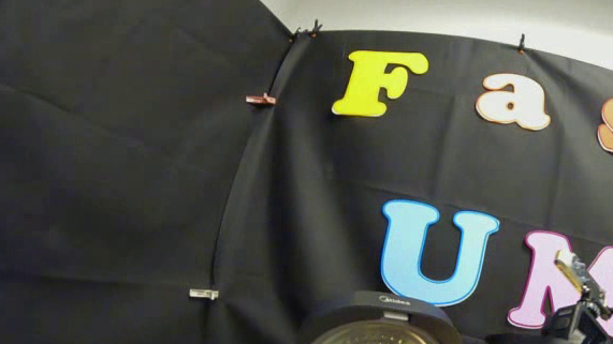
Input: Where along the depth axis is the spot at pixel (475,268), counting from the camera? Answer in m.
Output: 0.830 meters or so.
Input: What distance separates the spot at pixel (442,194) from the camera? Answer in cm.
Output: Its depth is about 95.3 centimeters.
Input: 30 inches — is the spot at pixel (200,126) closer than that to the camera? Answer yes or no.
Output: No
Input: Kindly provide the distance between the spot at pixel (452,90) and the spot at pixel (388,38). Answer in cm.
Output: I get 39.1 centimeters.
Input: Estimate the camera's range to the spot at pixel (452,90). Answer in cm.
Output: Estimated at 108.2 centimeters.
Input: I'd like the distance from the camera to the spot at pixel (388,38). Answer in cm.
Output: That's 127.2 centimeters.
